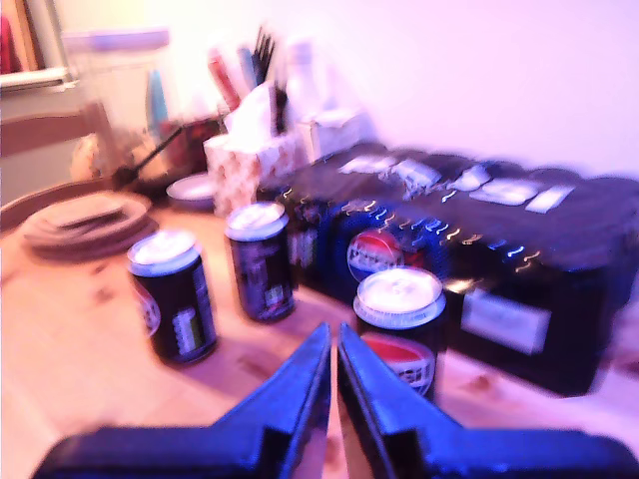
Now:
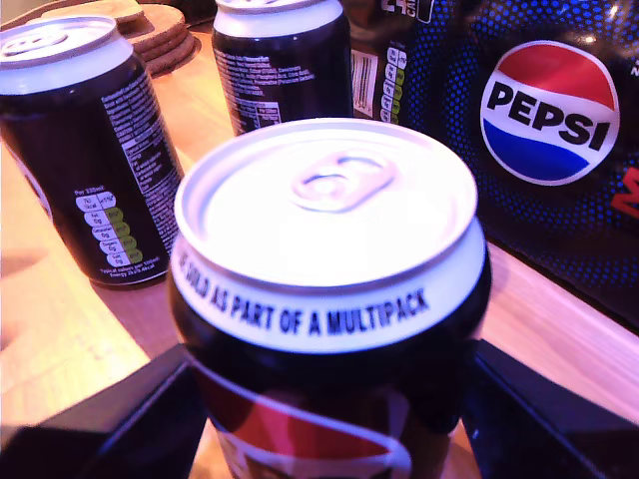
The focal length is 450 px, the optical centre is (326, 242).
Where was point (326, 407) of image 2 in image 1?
moved
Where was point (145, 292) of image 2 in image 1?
[195, 367]
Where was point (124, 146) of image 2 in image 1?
[197, 291]
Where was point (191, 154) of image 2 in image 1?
hidden
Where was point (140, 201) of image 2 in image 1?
[199, 317]
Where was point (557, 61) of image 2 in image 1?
[371, 241]
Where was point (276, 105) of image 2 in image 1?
[258, 266]
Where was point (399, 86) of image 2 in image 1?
[309, 250]
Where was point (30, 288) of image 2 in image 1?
[125, 377]
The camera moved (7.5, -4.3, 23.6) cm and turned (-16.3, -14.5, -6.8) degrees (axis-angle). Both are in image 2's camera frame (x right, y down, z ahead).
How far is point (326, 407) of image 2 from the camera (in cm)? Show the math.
Match in image 1: it moved, so can't triangulate
Estimated depth ≈ 7.2 cm
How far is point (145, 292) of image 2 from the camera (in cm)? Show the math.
Match in image 1: (195, 367)
Lens distortion: small
With the camera's turn undone = (195, 367) rotated by (16.3, 14.5, 6.8) degrees = (310, 225)
Shift in x = 310 − 145 = 165 px
Pixels from centre = 310 − 326 = -16 px
Depth = (focal length × move right − pixels from centre × move ahead) ÷ shift = (450 × 7.5 − (-16) × 23.6) ÷ 165 = (3375 − (-377.6)) ÷ 165 = 3752.6 ÷ 165 = 22.7 cm
